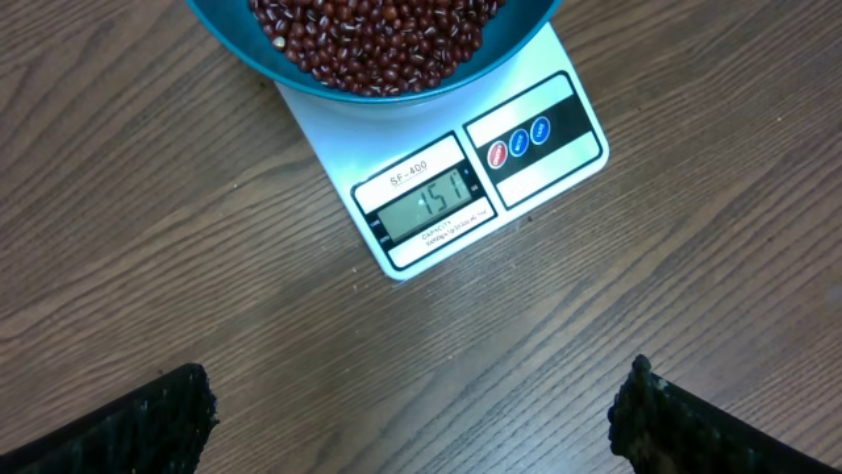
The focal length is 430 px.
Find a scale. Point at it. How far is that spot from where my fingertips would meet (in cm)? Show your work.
Where the fingertips would meet: at (418, 390), depth ~ 9.5 cm
Scale: at (442, 165), depth ~ 24.2 cm
Forward = object depth - fingertip depth = 24.2 - 9.5 = 14.7 cm
Right of the fingertips ~ 1.2 cm
Down from the fingertips ~ -7.5 cm
Total distance = sqrt(forward**2 + right**2 + down**2) = sqrt(14.7**2 + 1.2**2 + (-7.5)**2) = 16.5 cm
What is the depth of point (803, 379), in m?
0.275
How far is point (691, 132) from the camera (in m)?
0.268
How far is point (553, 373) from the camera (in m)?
0.267
